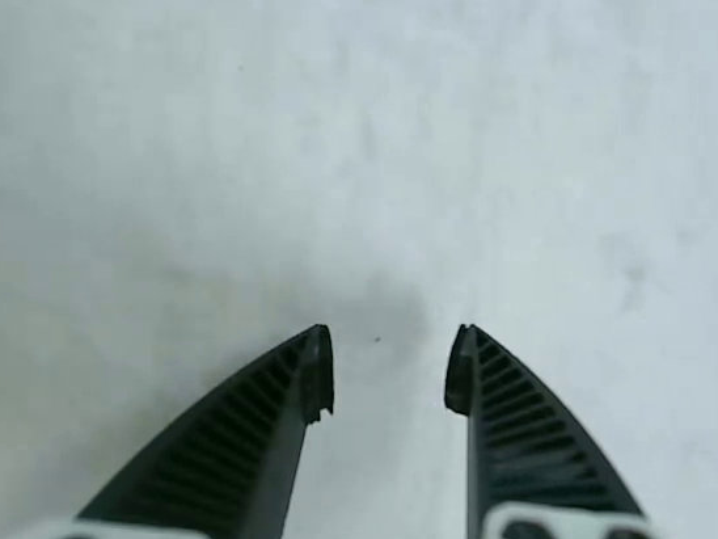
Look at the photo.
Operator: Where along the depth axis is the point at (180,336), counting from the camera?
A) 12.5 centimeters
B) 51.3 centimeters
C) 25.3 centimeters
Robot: A
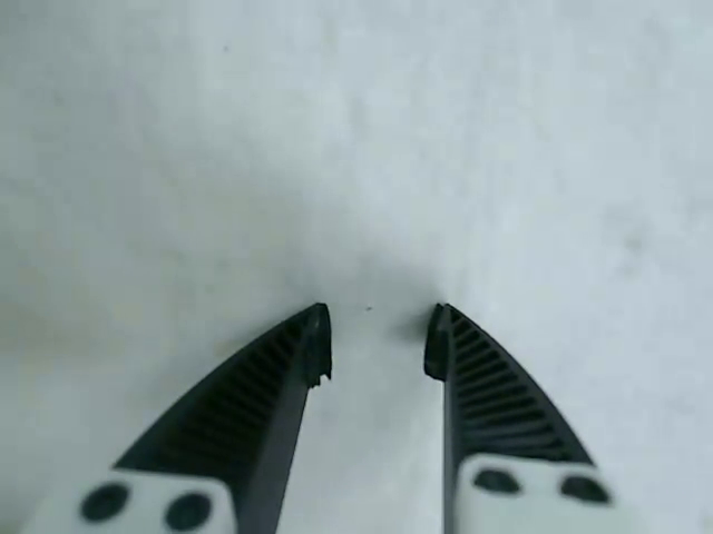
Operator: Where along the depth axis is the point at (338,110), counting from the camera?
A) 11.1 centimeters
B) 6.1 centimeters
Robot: A
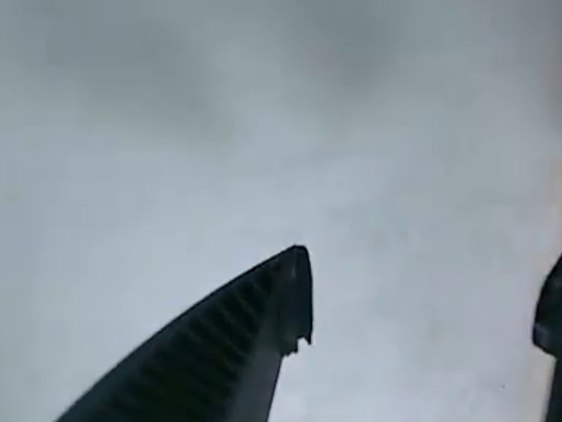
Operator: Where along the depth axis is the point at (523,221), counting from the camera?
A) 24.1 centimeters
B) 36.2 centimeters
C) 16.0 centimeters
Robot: C
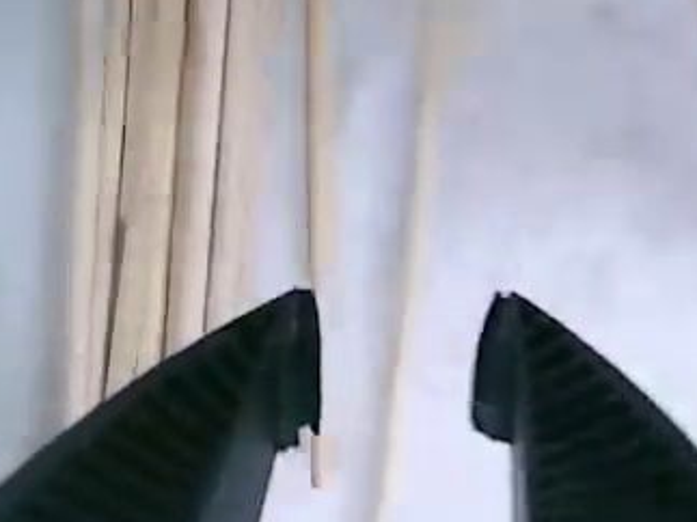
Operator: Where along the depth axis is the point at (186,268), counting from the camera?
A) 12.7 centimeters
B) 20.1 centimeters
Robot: B
